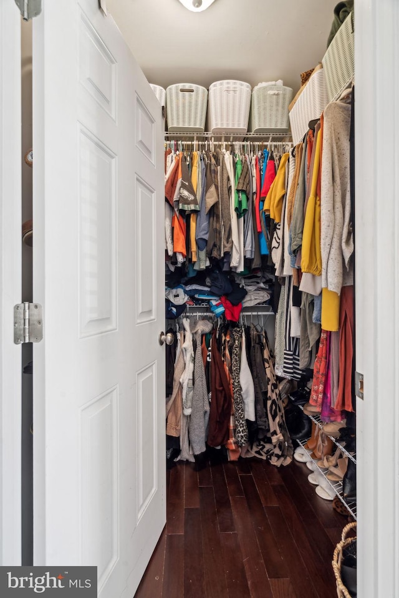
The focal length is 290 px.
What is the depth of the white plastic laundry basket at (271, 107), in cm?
196.6
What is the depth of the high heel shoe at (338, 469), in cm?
156.3
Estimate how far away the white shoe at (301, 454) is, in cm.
194.1
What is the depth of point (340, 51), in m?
1.313
